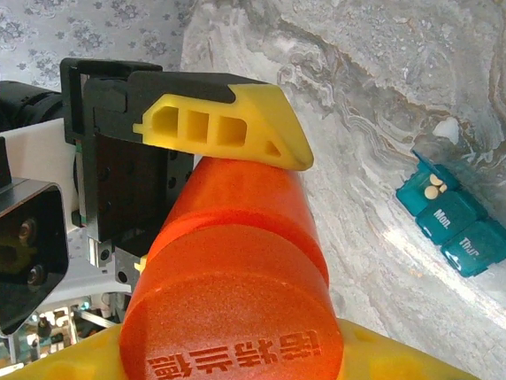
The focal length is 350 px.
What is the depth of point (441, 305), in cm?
29.6
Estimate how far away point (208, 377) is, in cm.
8.0
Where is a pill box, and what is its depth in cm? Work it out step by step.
Pixel: (463, 232)
Edge pixels: (428, 237), (472, 195)
Span in pixels = √((472 - 428)² + (237 - 195)²) = 61 px
Actual span ≈ 4.4 cm
Distance = focal length × actual span / span in pixels = 350 × 4.4 / 61 = 25.2 cm
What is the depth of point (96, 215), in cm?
15.6
